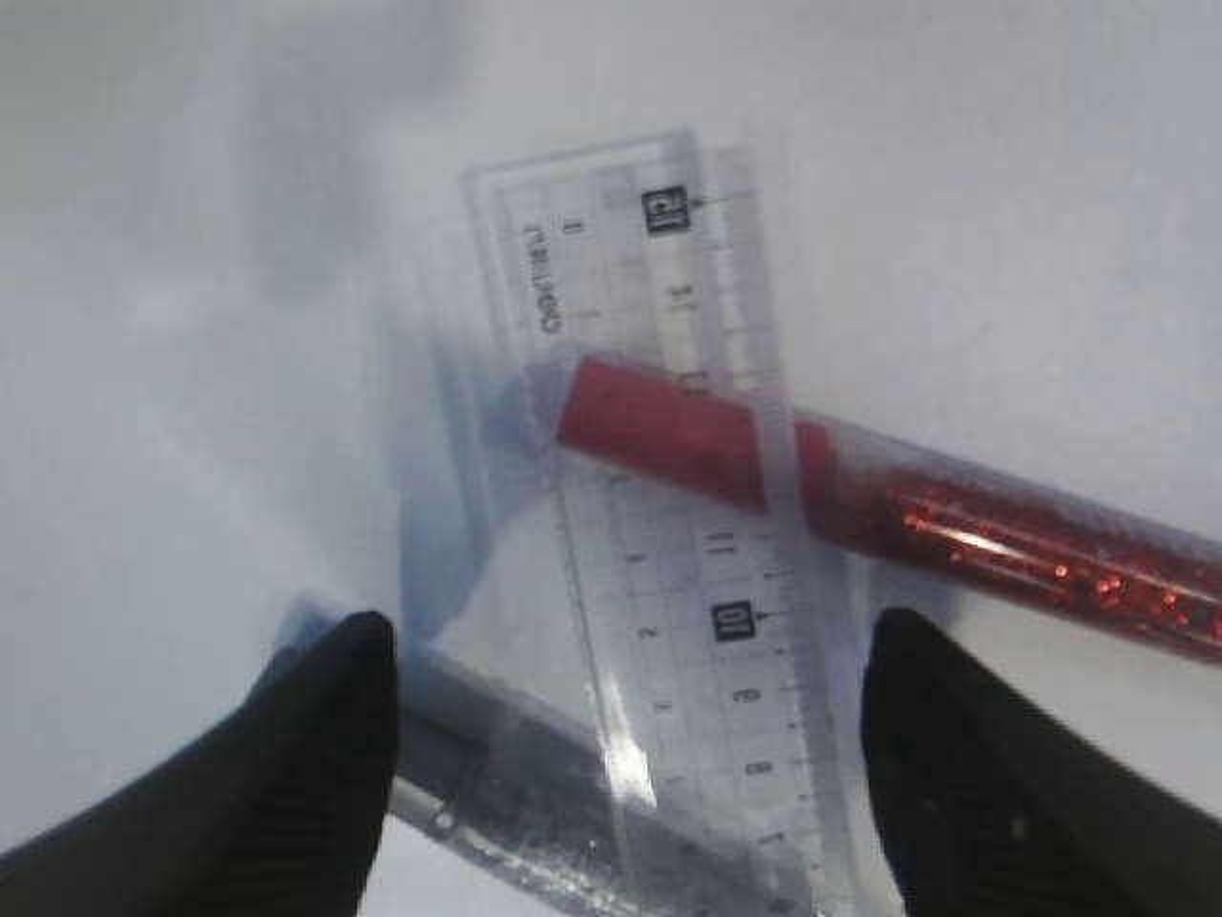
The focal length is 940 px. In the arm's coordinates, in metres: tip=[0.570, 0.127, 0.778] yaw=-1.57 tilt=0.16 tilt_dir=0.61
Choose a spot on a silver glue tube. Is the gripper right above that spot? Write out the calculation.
Silver glue tube: at (518, 812)
Spot straight below the gripper: (632, 654)
Gap right in the image ~ -0.015 m
Gap up in the image ~ -0.022 m
Image right, in the arm's axes = (cos(yaw), sin(yaw)) = (cos(-1.57), sin(-1.57)) = (0.001, -1.000)
Image up, in the arm's axes = (-sin(yaw), cos(yaw)) = (1.000, 0.001)
Move = gap right * image right + gap up * image up = -0.015 * (0.001, -1.000) + (-0.022) * (1.000, 0.001) = (-0.022, 0.015) m
Goal = tip + move = (0.570, 0.127) + (-0.022, 0.015) = (0.548, 0.142) m
Length of the move = sqrt((-0.022)**2 + 0.015**2) = 0.027 m
Lined up (within 0.02 m)? 0.027 >= 0.02, so no
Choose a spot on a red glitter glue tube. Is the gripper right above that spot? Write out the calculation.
Red glitter glue tube: at (917, 518)
Spot straight below the gripper: (632, 654)
Gap right in the image ~ 0.035 m
Gap up in the image ~ 0.021 m
Image right, in the arm's axes = (cos(yaw), sin(yaw)) = (cos(-1.57), sin(-1.57)) = (0.001, -1.000)
Image up, in the arm's axes = (-sin(yaw), cos(yaw)) = (1.000, 0.001)
Move = gap right * image right + gap up * image up = 0.035 * (0.001, -1.000) + 0.021 * (1.000, 0.001) = (0.021, -0.035) m
Goal = tip + move = (0.570, 0.127) + (0.021, -0.035) = (0.591, 0.092) m
Length of the move = sqrt(0.021**2 + (-0.035)**2) = 0.041 m
Lined up (within 0.02 m)? 0.041 >= 0.02, so no
